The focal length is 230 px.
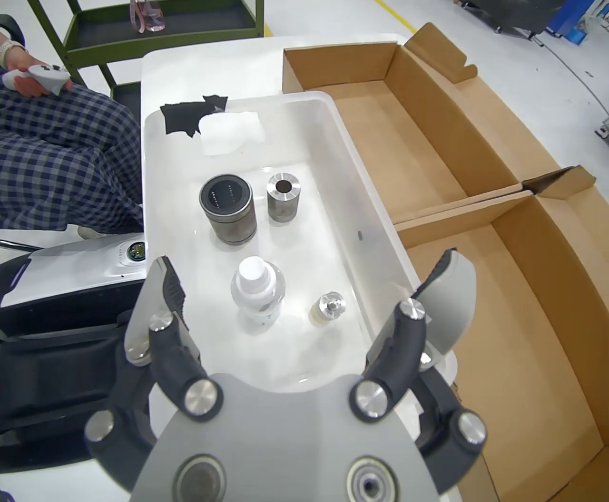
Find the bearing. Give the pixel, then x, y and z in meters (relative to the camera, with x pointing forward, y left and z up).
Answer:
(227,209), at (0.213, 0.063, 0.030)

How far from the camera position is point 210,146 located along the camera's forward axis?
0.262 meters

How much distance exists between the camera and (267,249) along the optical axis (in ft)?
0.902

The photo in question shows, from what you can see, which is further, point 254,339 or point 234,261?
point 234,261

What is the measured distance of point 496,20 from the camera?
2258 millimetres

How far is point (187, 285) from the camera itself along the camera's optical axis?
0.818 ft

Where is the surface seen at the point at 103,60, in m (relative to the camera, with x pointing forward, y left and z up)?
(0.686, 0.618, 0.595)

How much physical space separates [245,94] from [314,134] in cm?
19.2

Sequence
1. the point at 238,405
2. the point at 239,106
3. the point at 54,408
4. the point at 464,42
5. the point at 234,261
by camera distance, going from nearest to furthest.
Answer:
the point at 238,405
the point at 239,106
the point at 234,261
the point at 54,408
the point at 464,42

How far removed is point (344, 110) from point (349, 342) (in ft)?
1.197

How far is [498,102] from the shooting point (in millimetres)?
438

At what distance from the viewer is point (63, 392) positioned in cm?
42.7

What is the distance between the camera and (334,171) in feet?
0.855

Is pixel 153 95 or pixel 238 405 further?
pixel 153 95

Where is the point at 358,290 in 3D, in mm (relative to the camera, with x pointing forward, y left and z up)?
(258, -72, -55)

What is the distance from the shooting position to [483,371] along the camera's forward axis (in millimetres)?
231

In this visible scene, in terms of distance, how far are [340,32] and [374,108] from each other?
2.020 meters

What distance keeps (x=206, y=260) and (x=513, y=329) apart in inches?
14.74
